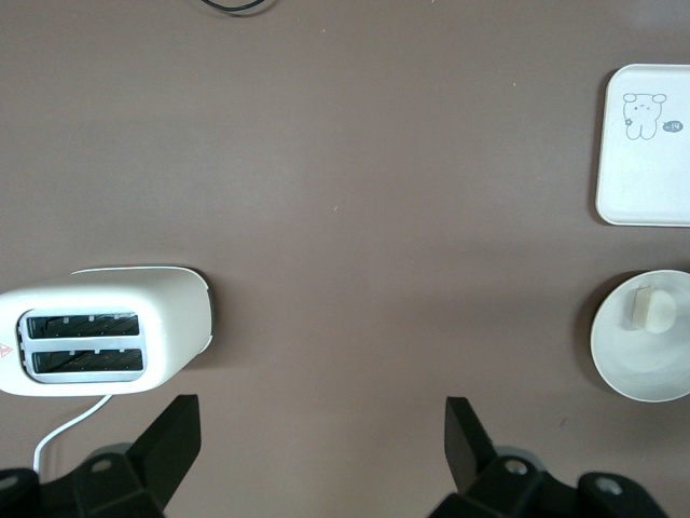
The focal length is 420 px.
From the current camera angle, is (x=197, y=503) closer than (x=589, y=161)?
No

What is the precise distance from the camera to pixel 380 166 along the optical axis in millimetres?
598

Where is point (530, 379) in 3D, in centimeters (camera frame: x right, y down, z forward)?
(27.9, 17.7, 63.6)

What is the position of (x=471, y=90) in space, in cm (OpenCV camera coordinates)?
(17.4, -24.4, 58.5)

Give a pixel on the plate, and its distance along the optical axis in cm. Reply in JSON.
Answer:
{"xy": [648, 372], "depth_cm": 63.4}

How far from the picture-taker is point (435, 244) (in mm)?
611

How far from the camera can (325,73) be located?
1.914 ft

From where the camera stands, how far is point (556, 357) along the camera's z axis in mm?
632

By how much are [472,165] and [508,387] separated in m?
0.340

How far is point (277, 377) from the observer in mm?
636

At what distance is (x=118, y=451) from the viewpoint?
11.2cm

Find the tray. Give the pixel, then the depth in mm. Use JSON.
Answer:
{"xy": [648, 182], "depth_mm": 599}

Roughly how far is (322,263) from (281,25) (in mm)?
338

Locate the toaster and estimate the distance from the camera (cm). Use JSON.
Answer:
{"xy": [102, 345], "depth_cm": 49.1}

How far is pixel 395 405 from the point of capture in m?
0.641

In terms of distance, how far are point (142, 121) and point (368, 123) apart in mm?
321

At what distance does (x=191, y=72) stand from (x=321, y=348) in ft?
1.434

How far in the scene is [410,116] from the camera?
1.935ft
